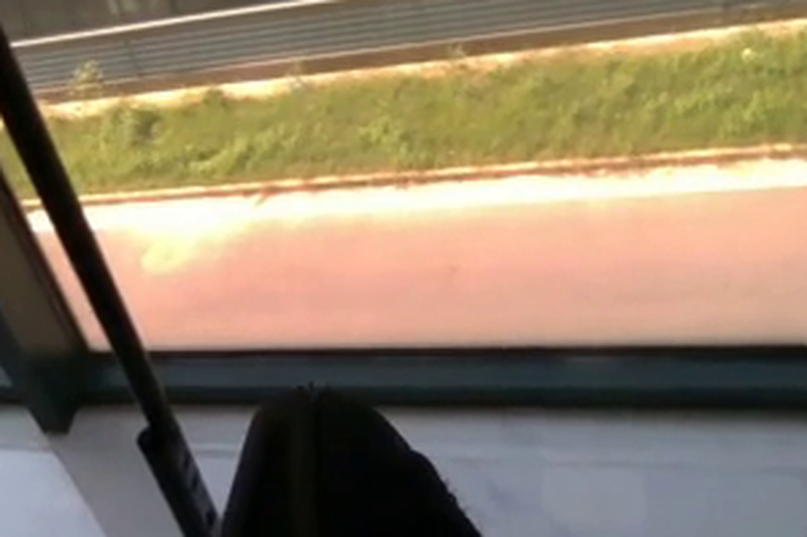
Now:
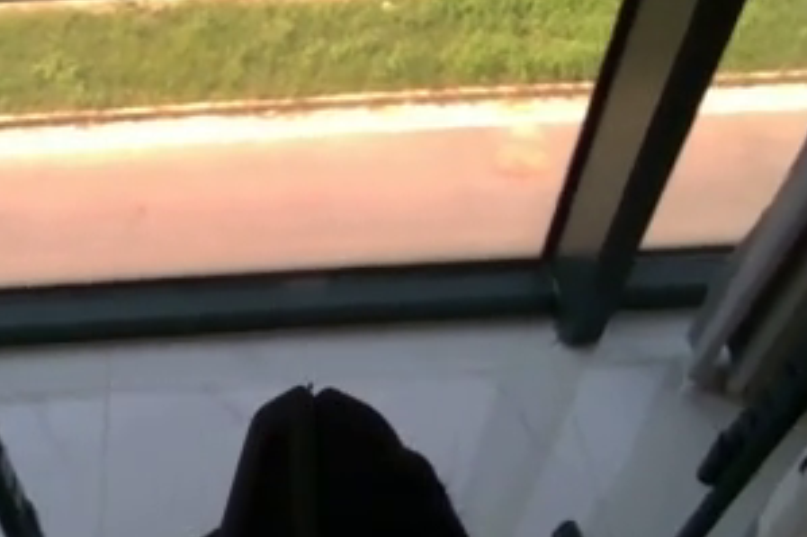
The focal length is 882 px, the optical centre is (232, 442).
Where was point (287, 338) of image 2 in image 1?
[564, 416]
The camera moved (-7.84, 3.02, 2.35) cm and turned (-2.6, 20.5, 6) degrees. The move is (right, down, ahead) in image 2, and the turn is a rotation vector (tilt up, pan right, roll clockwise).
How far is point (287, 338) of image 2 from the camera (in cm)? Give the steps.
Same point in image 1: (564, 416)
Lens distortion: small
Corrected for the turn = (564, 416) rotated by (2.6, -20.5, -6) degrees = (229, 362)
Parallax in x = 229 - 287 = -58 px
Pixels from centre = 229 - 232 = -3 px
Depth = (focal length * move right - pixels from centre * move ahead) / parallax = (882 * (-7.84) - (-3) * 2.35) / (-58) = (-6914.88 - (-7.05)) / (-58) = -6907.83 / (-58) = 119.1 cm
